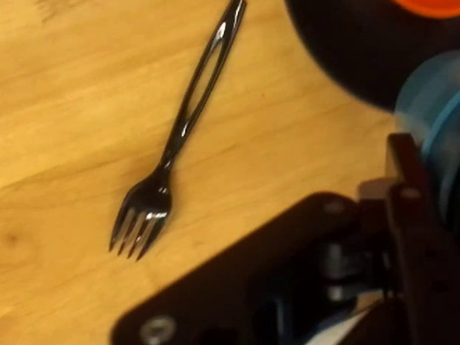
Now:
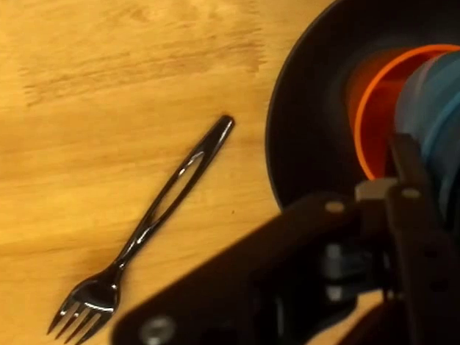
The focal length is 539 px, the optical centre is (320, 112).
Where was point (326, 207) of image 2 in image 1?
on the gripper
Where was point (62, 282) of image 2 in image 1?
[113, 197]
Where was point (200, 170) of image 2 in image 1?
[223, 57]
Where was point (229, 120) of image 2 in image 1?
[240, 0]
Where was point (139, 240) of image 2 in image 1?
[179, 140]
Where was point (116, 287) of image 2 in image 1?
[166, 191]
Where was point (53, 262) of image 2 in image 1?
[101, 178]
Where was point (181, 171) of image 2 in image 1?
[204, 62]
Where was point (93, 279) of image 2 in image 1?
[139, 185]
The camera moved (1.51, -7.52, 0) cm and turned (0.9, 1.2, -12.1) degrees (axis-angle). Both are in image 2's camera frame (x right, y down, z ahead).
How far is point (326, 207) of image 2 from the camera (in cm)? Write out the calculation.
In image 1: it moves with the camera, so can't triangulate
Depth by eye ≈ 12.0 cm
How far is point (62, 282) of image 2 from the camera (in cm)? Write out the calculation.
In image 1: (113, 197)
Lens distortion: small
With the camera's turn undone = (113, 197) rotated by (-0.9, -1.2, 12.1) degrees = (85, 159)
Disparity in y = 159 - 282 = -123 px
Pixels from centre = 159 - 112 = 47 px
Depth = (focal length × move down - pixels from centre × move ahead) / disparity = (539 × (-7.52) - 47 × 0) / (-123) = (-4053.28 - 0) / (-123) = -4053.28 / (-123) = 33.0 cm
